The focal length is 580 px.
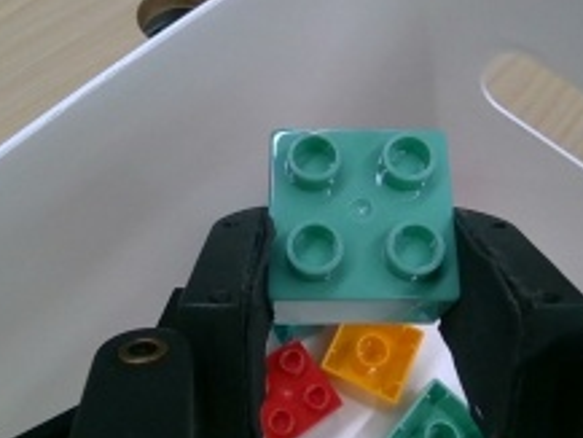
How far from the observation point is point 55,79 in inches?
12.15

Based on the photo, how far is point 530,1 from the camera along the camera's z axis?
0.560ft

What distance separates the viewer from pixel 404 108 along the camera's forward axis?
0.760 feet

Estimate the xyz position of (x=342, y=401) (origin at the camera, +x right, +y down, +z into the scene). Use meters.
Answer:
(0.021, 0.075, 0.236)

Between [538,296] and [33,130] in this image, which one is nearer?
[538,296]

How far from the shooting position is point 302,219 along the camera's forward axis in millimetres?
106

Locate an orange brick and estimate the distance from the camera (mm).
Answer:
[374, 358], 227 mm

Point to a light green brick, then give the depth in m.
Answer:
(433, 436), 0.219 m

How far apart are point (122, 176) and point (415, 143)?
80mm

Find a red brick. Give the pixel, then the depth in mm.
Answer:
(296, 396), 217 mm

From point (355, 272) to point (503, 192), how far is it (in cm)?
15.3

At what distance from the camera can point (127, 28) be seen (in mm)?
329

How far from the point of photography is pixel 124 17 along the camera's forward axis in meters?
0.332

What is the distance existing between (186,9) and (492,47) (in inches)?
8.20

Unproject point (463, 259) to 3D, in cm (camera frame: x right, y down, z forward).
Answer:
(2.8, 0.7, 9.5)

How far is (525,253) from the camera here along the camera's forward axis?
0.086 m

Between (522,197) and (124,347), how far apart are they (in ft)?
0.632

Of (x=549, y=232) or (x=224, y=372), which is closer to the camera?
(x=224, y=372)

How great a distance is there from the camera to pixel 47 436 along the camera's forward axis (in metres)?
0.067

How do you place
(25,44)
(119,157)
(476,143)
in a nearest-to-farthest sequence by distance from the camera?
1. (119,157)
2. (476,143)
3. (25,44)
